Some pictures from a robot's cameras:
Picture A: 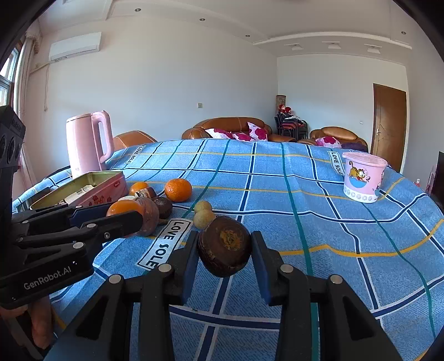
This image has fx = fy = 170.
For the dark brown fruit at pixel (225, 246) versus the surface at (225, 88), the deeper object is the surface at (225, 88).
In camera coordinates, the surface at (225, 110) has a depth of 10.0 ft.
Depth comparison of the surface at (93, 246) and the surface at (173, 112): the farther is the surface at (173, 112).
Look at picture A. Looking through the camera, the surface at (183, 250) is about 0.3 ft away.
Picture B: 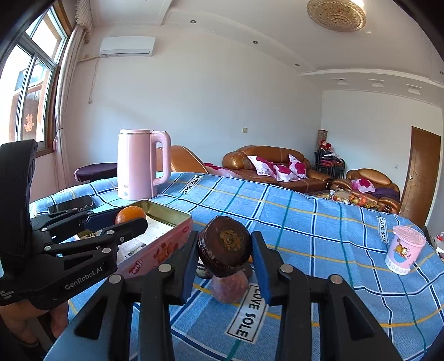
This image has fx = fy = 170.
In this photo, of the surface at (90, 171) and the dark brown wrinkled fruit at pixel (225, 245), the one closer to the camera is the dark brown wrinkled fruit at pixel (225, 245).
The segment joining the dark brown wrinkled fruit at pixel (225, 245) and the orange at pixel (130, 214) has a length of 0.4 ft.
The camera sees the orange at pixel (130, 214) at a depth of 0.5 ft.
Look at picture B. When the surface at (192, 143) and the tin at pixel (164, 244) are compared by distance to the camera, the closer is the tin at pixel (164, 244).
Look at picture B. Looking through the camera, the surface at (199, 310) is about 0.6 ft away.
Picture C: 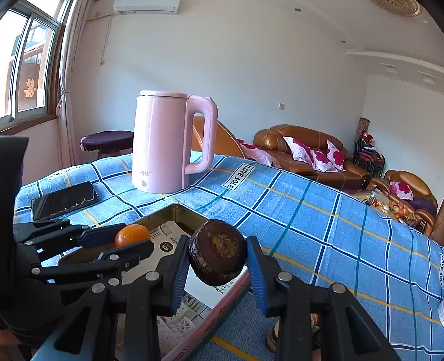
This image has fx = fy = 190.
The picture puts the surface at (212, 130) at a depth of 1.2 ft.
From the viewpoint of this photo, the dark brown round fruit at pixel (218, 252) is 0.3 ft away.
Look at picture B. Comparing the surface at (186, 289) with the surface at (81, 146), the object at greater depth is the surface at (81, 146).
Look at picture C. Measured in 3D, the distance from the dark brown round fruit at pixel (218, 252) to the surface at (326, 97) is 11.9 ft.
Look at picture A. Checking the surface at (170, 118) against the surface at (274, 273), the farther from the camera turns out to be the surface at (170, 118).
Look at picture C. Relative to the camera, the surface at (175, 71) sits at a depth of 6.3 ft.
